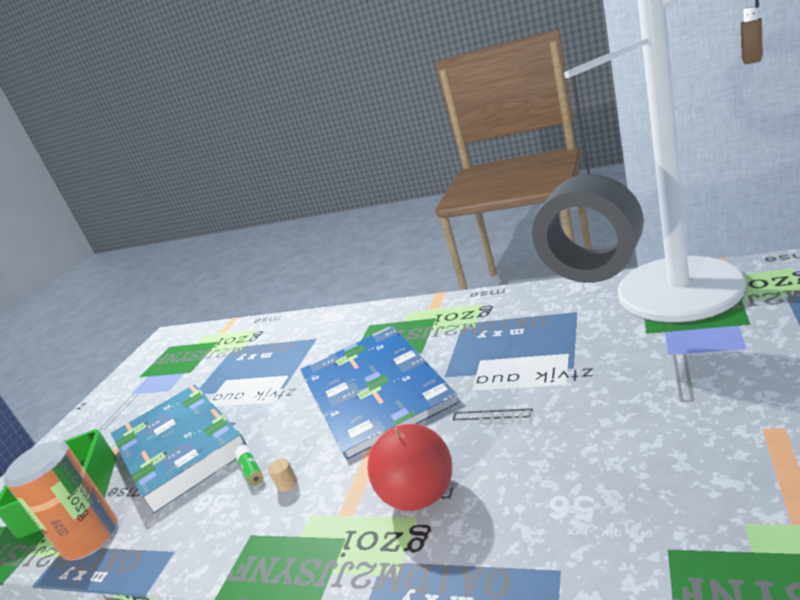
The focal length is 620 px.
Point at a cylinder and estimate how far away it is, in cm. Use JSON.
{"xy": [282, 474], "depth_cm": 67.9}
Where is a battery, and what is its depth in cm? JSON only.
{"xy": [248, 465], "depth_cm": 71.8}
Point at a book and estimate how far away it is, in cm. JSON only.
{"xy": [176, 446], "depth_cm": 77.9}
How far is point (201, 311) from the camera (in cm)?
308.6
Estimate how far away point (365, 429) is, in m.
0.722
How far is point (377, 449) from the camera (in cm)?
59.3
